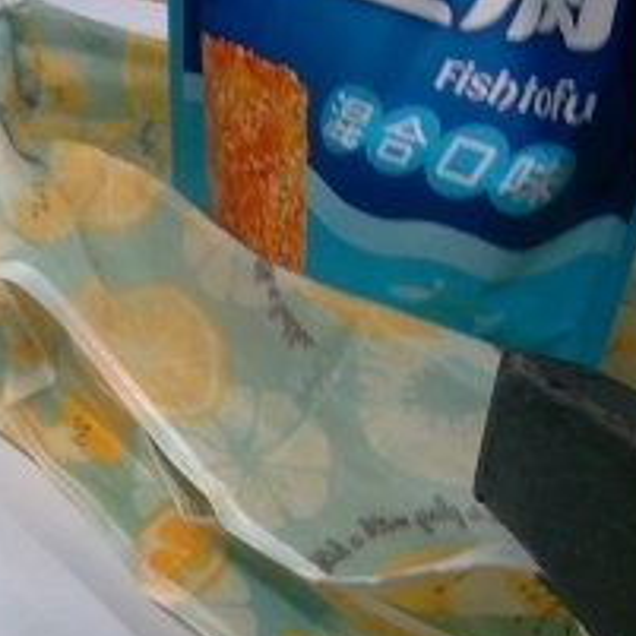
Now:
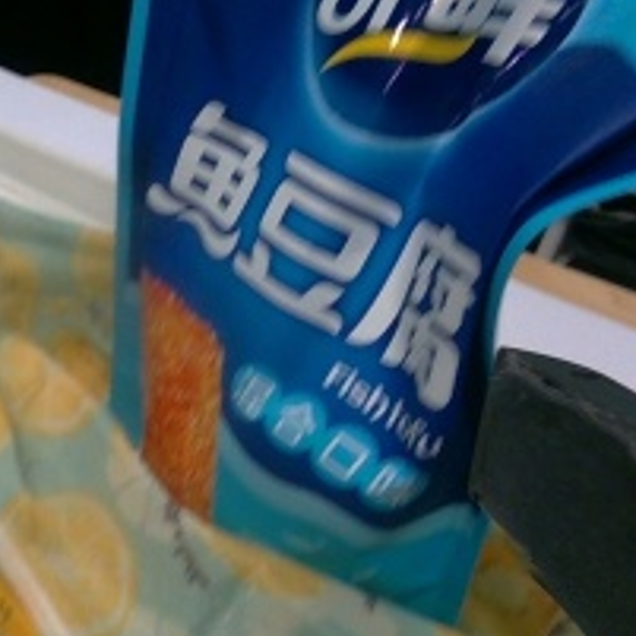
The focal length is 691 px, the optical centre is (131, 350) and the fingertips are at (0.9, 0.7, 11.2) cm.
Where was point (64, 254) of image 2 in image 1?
[112, 61]
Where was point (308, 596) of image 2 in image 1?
[430, 337]
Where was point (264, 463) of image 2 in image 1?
[364, 206]
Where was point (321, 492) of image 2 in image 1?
[437, 218]
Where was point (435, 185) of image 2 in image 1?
out of view
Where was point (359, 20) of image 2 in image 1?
out of view
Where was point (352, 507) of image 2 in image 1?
[477, 226]
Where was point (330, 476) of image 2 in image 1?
[451, 186]
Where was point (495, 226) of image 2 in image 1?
out of view
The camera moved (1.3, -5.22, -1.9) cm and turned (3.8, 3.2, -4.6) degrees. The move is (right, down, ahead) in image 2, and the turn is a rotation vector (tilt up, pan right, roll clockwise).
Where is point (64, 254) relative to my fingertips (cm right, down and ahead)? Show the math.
Same point in image 1: (112, 61)
Lens distortion: small
Without the rotation = (112, 61) rotated by (-3.8, -3.2, 4.6) degrees = (95, 111)
Parallax in y = 111 − 254 = -143 px
Pixels from centre = 111 − 350 = -239 px
Depth = (focal length × move down − pixels from centre × move ahead) ÷ parallax = (691 × (-5.22) − (-239) × (-1.9)) ÷ (-143) = (-3607.02 − 454.1) ÷ (-143) = -4061.12 ÷ (-143) = 28.4 cm
Right of the camera = (x − centre x) × depth ÷ focal length = (64 − 131) × 28.4 ÷ 691 = -2.8 cm
Down from the camera = (y − centre y) × depth ÷ focal length = (254 − 350) × 28.4 ÷ 691 = -3.9 cm
From the fingertips = (right, down, depth) − fingertips = (-2.8, -3.9, 28.4) − (0.9, 0.7, 11.2) = (-3.7, -4.6, 17.2) cm
Between the fingers? no
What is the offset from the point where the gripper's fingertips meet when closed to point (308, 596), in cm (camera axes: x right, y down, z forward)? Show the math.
Same point in image 1: (430, 337)
Lens distortion: small
Without the rotation = (430, 337) rotated by (-3.8, -3.2, 4.6) degrees = (384, 405)
Parallax in y = 405 − 596 = -191 px
Pixels from centre = 405 − 350 = 55 px
Depth = (focal length × move down − pixels from centre × move ahead) ÷ parallax = (691 × (-5.22) − 55 × (-1.9)) ÷ (-191) = (-3607.02 − (-104.5)) ÷ (-191) = -3502.52 ÷ (-191) = 18.3 cm
Right of the camera = (x − centre x) × depth ÷ focal length = (308 − 131) × 18.3 ÷ 691 = 4.7 cm
Down from the camera = (y − centre y) × depth ÷ focal length = (596 − 350) × 18.3 ÷ 691 = 6.5 cm
From the fingertips = (right, down, depth) − fingertips = (4.7, 6.5, 18.3) − (0.9, 0.7, 11.2) = (3.8, 5.8, 7.1) cm
Between the fingers? no
